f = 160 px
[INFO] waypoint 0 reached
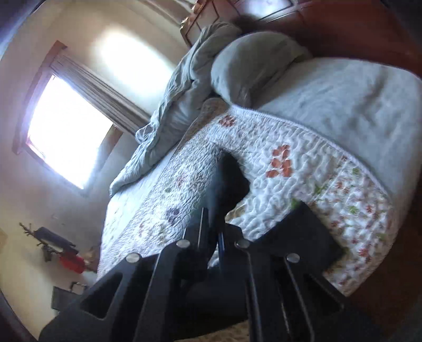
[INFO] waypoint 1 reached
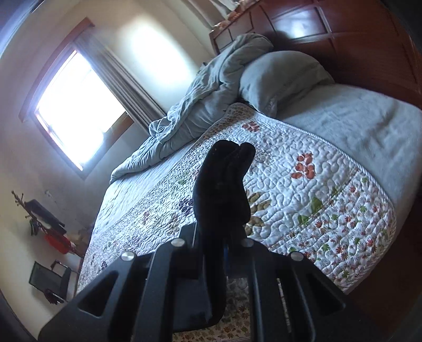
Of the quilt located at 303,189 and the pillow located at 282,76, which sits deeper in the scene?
Probably the pillow.
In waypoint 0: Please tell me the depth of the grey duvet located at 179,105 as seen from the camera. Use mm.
About 719 mm from the camera.
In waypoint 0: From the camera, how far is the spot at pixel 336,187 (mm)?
That's 204 mm.
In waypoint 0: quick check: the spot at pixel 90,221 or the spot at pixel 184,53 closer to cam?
Should be the spot at pixel 184,53.
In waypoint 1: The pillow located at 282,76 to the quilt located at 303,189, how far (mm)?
approx 456 mm
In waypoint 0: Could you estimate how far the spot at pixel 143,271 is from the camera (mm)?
Close to 62 mm.
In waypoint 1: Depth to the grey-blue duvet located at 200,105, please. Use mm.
Its depth is about 774 mm.
